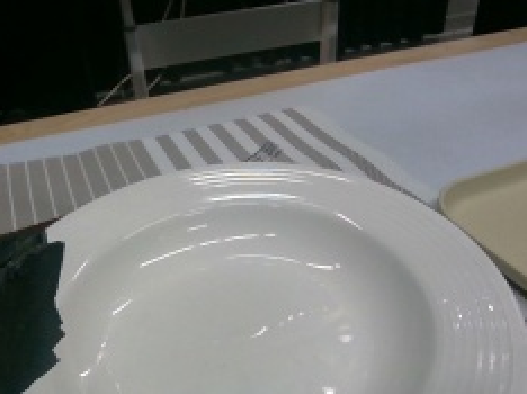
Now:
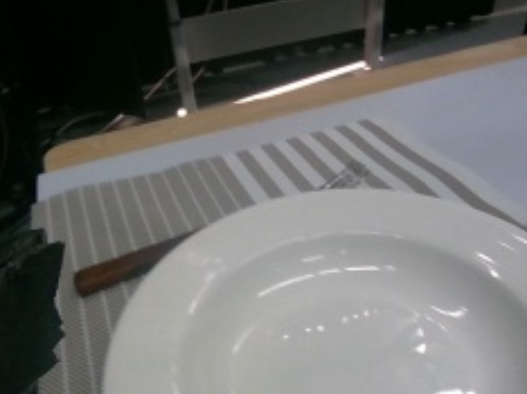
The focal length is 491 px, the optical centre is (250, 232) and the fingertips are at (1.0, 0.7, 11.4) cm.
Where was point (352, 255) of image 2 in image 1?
[246, 225]
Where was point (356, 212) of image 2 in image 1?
[254, 184]
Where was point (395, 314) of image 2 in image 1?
[284, 281]
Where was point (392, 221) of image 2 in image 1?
[289, 191]
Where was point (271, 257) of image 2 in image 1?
[162, 227]
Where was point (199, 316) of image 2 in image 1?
[79, 284]
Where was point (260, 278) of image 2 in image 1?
[146, 248]
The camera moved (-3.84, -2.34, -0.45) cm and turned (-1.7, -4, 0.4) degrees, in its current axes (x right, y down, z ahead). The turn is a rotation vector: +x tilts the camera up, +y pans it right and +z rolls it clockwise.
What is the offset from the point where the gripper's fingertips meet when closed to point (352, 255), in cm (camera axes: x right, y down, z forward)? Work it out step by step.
Match in image 1: (246, 225)
Lens distortion: small
With the camera's turn undone = (246, 225) rotated by (1.7, 4, -0.4) degrees = (280, 210)
Disparity in x = 280 - 352 = -72 px
Pixels from centre = 280 - 250 = 30 px
Depth = (focal length * move right - pixels from centre * move ahead) / disparity = (491 * (-3.84) - 30 * (-0.45)) / (-72) = (-1885.44 - (-13.5)) / (-72) = -1871.94 / (-72) = 26.0 cm
Right of the camera = (x - centre x) * depth / focal length = (352 - 250) * 26.0 / 491 = 5.4 cm
Down from the camera = (y - centre y) * depth / focal length = (255 - 232) * 26.0 / 491 = 1.2 cm
Offset = (right, down, depth) - fingertips = (5.4, 1.2, 26.0) - (1.0, 0.7, 11.4) = (4.4, 0.5, 14.6) cm
Between the fingers? no
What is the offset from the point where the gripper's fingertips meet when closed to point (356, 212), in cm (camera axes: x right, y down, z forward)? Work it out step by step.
Match in image 1: (254, 184)
Lens distortion: small
With the camera's turn undone = (254, 184) rotated by (1.7, 4, -0.4) degrees = (288, 169)
Disparity in x = 288 - 356 = -68 px
Pixels from centre = 288 - 250 = 38 px
Depth = (focal length * move right - pixels from centre * move ahead) / disparity = (491 * (-3.84) - 38 * (-0.45)) / (-68) = (-1885.44 - (-17.1)) / (-68) = -1868.34 / (-68) = 27.5 cm
Right of the camera = (x - centre x) * depth / focal length = (356 - 250) * 27.5 / 491 = 5.9 cm
Down from the camera = (y - centre y) * depth / focal length = (212 - 232) * 27.5 / 491 = -1.1 cm
Offset = (right, down, depth) - fingertips = (5.9, -1.1, 27.5) - (1.0, 0.7, 11.4) = (4.9, -1.8, 16.1) cm
Between the fingers? no
